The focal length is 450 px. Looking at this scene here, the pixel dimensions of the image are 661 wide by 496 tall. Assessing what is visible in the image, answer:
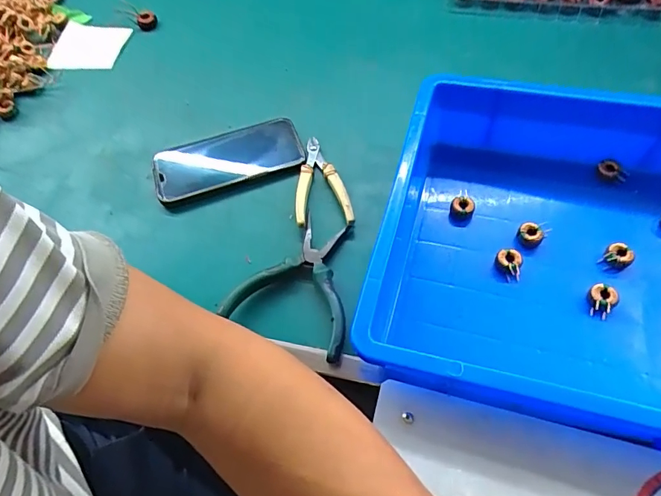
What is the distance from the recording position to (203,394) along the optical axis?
268mm

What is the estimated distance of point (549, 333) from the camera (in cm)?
37.5

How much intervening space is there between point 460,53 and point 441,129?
1.027ft

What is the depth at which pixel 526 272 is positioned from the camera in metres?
0.40

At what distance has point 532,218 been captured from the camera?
424 mm

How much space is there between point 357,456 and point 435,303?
178mm

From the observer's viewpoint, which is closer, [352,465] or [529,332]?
[352,465]

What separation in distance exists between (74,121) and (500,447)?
23.21 inches

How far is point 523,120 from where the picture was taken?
442 mm

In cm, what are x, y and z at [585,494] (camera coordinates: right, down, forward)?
(16.1, 15.5, 28.6)

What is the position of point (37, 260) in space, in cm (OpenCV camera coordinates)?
(-14.1, 0.6, 21.7)

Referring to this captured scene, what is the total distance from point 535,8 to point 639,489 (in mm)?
589

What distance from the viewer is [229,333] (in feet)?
0.95

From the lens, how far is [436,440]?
0.31 meters

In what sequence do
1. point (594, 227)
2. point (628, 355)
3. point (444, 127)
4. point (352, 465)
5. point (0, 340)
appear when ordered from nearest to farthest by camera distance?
1. point (0, 340)
2. point (352, 465)
3. point (628, 355)
4. point (594, 227)
5. point (444, 127)

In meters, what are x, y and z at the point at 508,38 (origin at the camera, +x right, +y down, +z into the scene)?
(0.260, -0.306, 0.662)

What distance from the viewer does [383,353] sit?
1.002 ft

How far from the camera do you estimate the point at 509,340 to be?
1.229 feet

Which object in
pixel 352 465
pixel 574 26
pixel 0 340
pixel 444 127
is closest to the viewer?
pixel 0 340

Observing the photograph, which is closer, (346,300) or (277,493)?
(277,493)

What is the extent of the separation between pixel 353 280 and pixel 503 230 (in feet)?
0.48

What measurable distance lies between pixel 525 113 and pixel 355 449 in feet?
1.14

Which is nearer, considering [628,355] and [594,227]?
[628,355]
